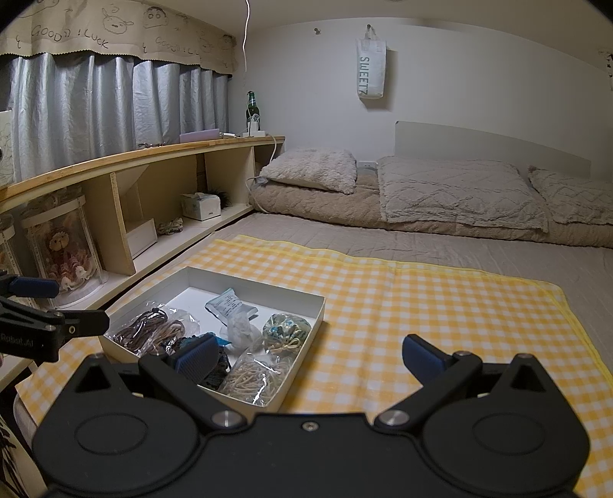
<question>Could you figure out which of point (499,291) and point (382,177) is farther away?</question>
<answer>point (382,177)</answer>
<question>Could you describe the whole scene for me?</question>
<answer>This looks like a bedroom, with a large bed along the back wall and wooden shelving beneath a curtained window on the left. A yellow and white gingham cloth is spread out in the middle, with an open tray of bagged cords and other small items on it. Black robot gripper parts show along the bottom and left edge.</answer>
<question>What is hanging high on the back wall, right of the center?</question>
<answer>A pale bag with lettering on it</answer>
<question>Are the camera and the box at (307,303) more than 20 cm apart? Return a boolean.</question>
<answer>true</answer>
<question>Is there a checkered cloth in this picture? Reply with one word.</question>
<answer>Yes</answer>
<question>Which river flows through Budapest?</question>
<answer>The Danube</answer>
